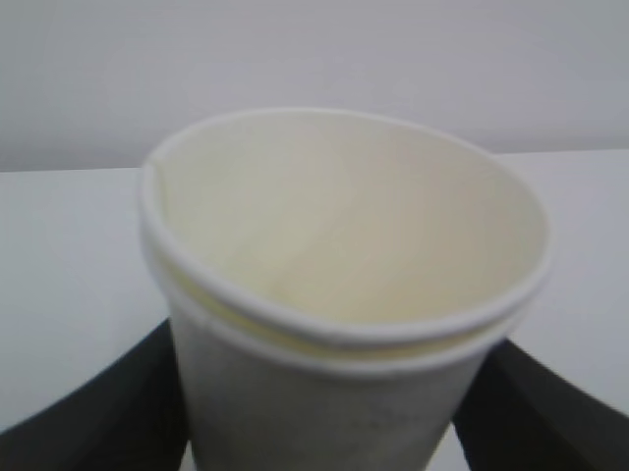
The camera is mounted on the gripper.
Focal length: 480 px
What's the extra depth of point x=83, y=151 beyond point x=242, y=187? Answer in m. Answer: About 0.183 m.
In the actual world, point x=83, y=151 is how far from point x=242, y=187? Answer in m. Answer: About 0.221 m.
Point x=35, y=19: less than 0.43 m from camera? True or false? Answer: True.
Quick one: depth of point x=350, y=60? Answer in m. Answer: About 0.299 m.
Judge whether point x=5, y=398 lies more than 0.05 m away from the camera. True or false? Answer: True.
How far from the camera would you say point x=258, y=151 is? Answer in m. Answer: About 0.103 m.
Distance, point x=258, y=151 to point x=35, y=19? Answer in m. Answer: About 0.206 m.
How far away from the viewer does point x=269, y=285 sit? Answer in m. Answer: About 0.119 m.
